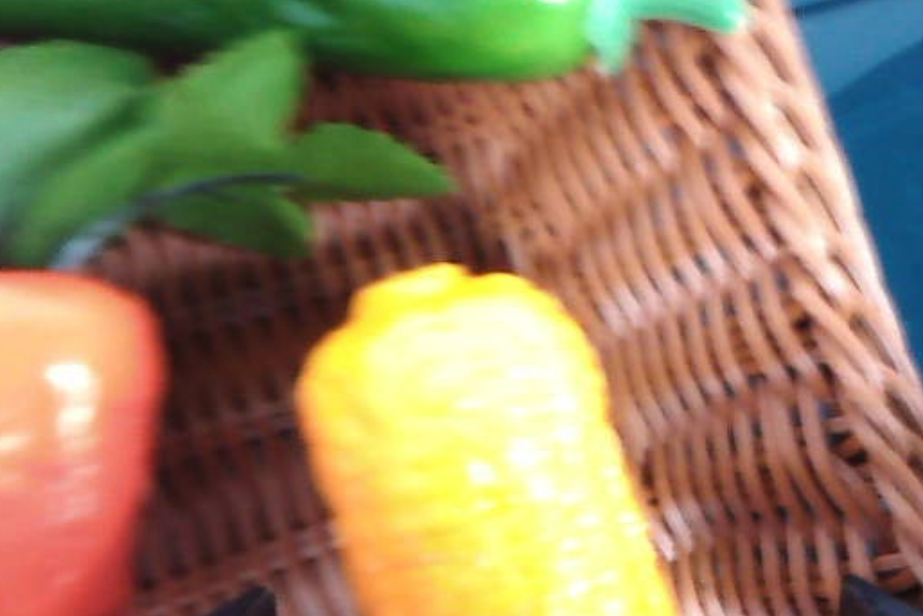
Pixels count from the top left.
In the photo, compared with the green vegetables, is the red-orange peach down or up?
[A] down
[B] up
[A]
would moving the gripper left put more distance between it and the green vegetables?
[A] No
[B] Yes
[A]
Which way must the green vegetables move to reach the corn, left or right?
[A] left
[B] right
[B]
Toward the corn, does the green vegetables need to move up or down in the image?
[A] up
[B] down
[B]
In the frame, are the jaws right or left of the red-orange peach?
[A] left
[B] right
[B]
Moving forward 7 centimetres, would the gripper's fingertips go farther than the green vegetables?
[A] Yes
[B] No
[A]
